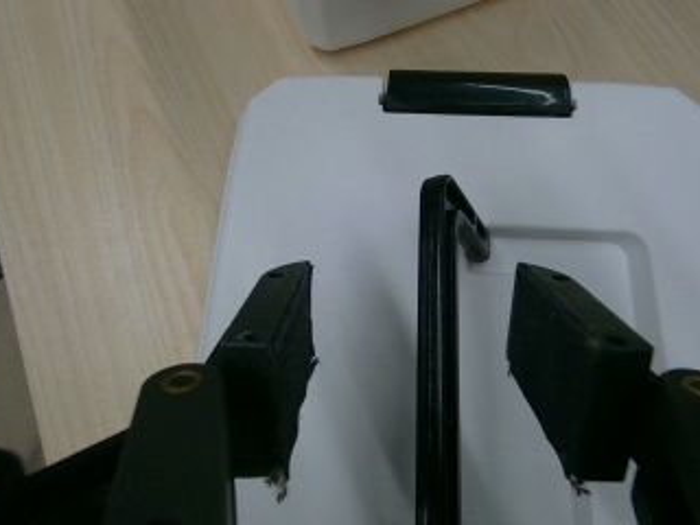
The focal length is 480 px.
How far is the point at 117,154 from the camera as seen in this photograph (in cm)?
21.0

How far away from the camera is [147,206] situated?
7.92 inches

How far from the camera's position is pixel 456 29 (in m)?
0.220

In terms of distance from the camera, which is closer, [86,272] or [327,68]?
[86,272]

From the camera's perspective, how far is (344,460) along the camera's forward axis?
0.488ft

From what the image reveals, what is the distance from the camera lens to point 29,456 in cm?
25.3

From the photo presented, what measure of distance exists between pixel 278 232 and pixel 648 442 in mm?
130

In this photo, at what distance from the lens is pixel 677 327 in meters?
0.155

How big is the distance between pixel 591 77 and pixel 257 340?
0.205 m

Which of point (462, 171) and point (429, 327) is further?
point (462, 171)

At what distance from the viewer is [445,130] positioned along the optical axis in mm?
180

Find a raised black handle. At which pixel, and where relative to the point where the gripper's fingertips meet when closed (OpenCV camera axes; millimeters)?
(438, 362), offset (5, 13, -20)

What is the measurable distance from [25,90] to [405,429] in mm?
225

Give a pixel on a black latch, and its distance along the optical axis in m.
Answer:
(477, 92), 0.181 m

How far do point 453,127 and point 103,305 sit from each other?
6.01 inches

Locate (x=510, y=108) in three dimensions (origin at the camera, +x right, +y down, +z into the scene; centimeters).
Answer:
(6.2, -5.9, 18.0)

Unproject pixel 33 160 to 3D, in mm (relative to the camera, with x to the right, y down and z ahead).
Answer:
(-138, -45, 211)

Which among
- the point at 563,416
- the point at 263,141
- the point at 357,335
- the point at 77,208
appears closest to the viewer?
the point at 563,416

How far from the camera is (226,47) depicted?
0.736ft
